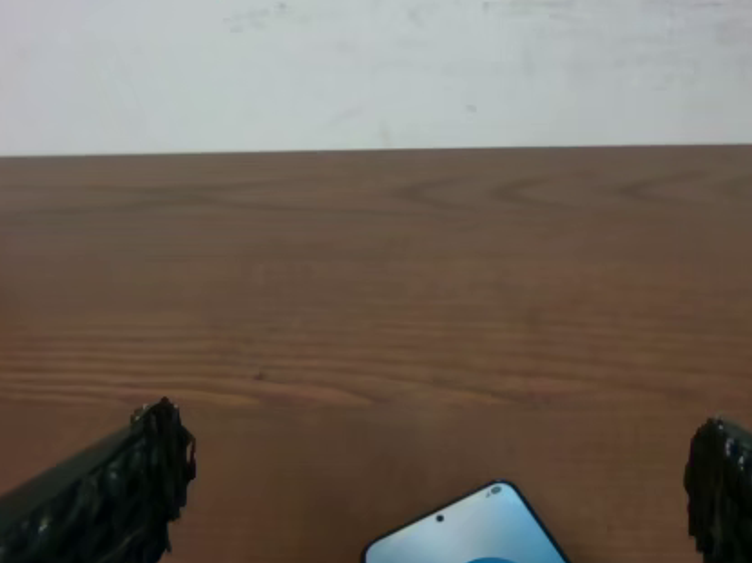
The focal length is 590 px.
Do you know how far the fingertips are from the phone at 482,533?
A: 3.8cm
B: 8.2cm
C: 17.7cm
C: 17.7cm
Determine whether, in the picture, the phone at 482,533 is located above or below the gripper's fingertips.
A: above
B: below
B: below
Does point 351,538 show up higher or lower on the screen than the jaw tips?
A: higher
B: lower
B: lower
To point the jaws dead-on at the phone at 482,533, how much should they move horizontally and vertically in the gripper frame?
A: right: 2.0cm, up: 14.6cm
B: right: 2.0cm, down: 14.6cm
B: right: 2.0cm, down: 14.6cm
